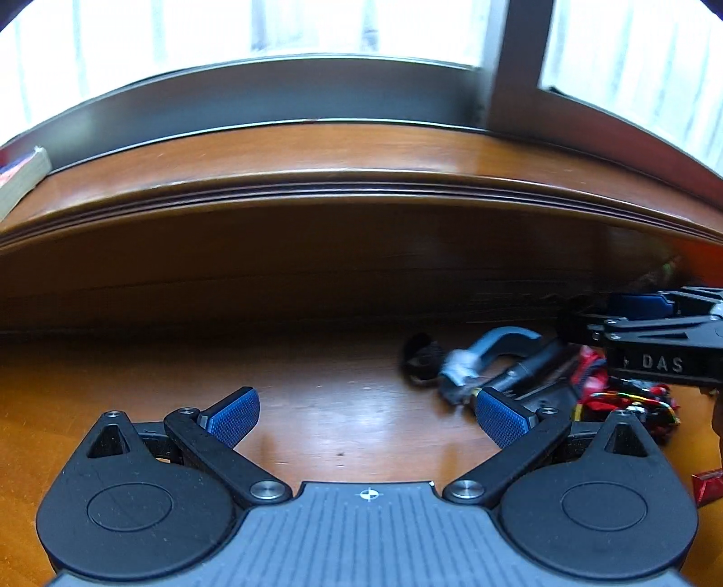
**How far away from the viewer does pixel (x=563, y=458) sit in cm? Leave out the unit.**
7.7

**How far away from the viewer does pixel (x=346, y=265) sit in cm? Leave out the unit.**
18.1

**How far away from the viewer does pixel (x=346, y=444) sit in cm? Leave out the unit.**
16.2

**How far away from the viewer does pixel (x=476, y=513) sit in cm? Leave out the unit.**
5.3

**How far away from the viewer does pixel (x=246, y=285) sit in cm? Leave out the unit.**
18.1

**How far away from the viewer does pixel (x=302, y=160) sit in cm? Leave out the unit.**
16.5

